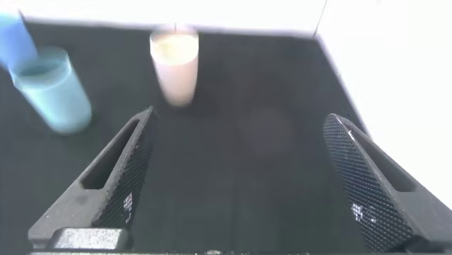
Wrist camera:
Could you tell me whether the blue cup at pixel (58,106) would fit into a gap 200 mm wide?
yes
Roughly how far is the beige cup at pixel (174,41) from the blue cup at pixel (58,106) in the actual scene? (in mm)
207 mm
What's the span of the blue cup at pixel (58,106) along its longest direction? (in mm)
120 mm
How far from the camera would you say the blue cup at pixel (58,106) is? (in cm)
33.6 cm
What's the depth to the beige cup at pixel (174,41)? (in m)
0.397 m
